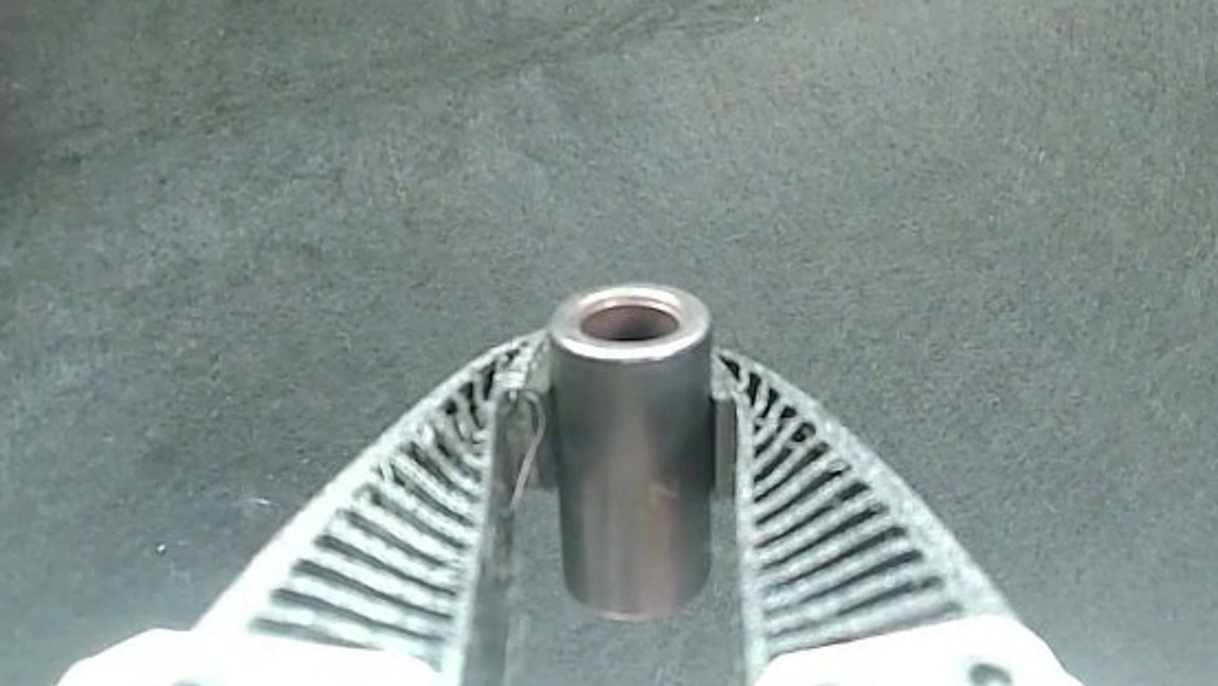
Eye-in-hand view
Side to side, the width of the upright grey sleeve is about 21 millimetres.
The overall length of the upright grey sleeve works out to 42 millimetres.
